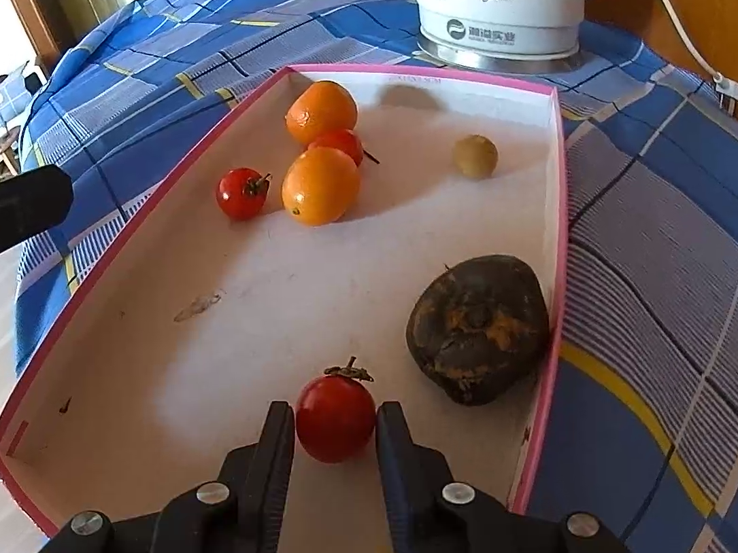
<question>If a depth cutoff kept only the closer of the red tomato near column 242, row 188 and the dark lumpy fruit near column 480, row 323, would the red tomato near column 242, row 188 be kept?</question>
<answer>no</answer>
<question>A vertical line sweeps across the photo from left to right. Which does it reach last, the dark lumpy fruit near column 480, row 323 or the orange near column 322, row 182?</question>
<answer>the dark lumpy fruit</answer>
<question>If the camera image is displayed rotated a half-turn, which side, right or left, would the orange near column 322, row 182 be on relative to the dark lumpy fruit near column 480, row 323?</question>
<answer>right</answer>
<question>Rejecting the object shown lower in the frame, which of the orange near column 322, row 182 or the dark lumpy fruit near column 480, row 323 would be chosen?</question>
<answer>the orange</answer>
